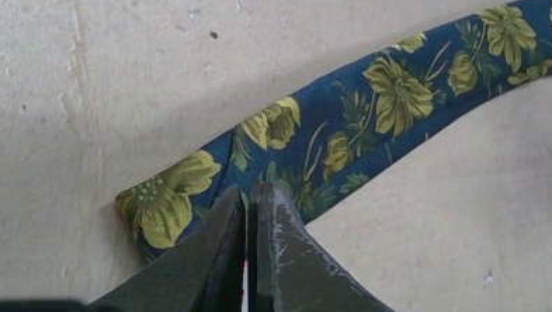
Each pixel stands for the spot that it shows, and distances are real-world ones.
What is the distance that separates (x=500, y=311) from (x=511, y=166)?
7.3cm

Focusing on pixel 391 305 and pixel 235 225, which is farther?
pixel 391 305

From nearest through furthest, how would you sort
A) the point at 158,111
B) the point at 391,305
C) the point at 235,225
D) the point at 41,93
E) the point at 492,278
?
the point at 235,225 → the point at 41,93 → the point at 158,111 → the point at 391,305 → the point at 492,278

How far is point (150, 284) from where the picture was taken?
0.089 meters

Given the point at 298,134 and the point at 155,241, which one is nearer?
the point at 155,241

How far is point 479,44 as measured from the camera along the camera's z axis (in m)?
0.281

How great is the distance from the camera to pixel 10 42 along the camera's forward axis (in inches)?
6.64

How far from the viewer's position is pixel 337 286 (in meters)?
0.088

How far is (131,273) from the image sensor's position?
0.186 m

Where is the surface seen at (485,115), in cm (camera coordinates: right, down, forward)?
(10.7, -2.1, 30.4)

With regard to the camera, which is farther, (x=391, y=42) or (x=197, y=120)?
(x=391, y=42)

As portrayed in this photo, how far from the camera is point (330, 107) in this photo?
0.221 m

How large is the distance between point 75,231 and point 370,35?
0.483 ft

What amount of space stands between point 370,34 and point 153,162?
4.57 inches

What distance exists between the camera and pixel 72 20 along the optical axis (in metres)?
0.180

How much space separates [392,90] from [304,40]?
0.042 metres

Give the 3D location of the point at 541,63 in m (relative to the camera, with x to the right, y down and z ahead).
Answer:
(0.145, -0.050, 0.322)

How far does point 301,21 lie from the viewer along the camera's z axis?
0.769 ft

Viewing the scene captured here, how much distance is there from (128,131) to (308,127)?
6.2cm

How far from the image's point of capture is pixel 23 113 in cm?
17.0

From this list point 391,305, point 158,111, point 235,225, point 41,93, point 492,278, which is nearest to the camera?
point 235,225

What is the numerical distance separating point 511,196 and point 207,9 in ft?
0.630

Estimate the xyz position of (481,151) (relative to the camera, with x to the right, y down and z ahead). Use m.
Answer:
(0.102, -0.003, 0.299)
